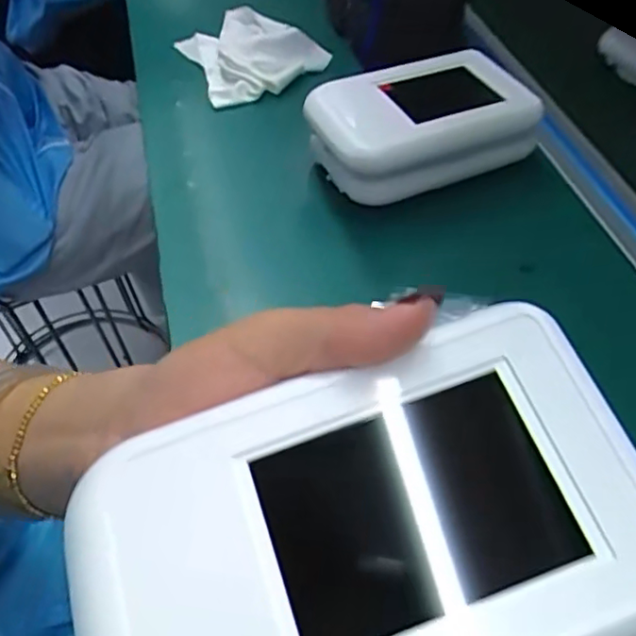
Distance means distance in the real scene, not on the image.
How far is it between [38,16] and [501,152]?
859 millimetres

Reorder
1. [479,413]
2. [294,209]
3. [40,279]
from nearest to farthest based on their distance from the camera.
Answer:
[479,413] < [294,209] < [40,279]

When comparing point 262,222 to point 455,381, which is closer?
point 455,381

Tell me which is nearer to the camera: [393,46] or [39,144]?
[393,46]

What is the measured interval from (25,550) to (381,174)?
1.032 feet

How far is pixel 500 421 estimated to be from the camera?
340 mm

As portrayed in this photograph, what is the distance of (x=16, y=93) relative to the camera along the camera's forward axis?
0.696m

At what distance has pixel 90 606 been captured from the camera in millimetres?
154

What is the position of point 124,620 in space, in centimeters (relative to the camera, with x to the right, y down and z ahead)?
(-4.8, 7.5, 15.0)

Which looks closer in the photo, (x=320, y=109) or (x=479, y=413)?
(x=479, y=413)

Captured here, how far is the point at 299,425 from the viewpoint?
168mm

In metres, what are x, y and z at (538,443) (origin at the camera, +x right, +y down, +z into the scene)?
(0.061, 0.034, 0.165)

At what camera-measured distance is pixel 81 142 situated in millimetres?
741

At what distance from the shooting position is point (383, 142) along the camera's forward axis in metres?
0.376

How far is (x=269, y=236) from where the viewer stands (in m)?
0.498

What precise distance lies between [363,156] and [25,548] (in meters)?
0.310

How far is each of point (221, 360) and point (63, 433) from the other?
75 mm

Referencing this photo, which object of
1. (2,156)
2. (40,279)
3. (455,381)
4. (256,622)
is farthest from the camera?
(40,279)

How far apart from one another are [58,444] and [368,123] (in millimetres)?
266

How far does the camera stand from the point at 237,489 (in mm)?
164

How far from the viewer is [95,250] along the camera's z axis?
690 millimetres

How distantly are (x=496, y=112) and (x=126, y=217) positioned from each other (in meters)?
0.419

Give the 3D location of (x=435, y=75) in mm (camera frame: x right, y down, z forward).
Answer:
(86, -177, 438)
